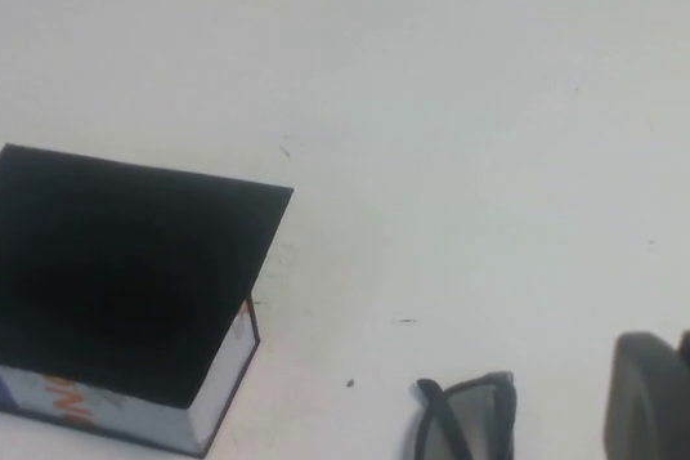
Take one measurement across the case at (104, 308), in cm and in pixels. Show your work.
True span ≈ 14.0 cm
Opposite edges: (78, 426), (137, 165)
Apparent span = sqrt((137 - 78)^2 + (426 - 165)^2) = 268 px
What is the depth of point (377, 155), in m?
0.499
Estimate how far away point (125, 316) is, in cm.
35.1
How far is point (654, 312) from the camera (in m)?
0.401
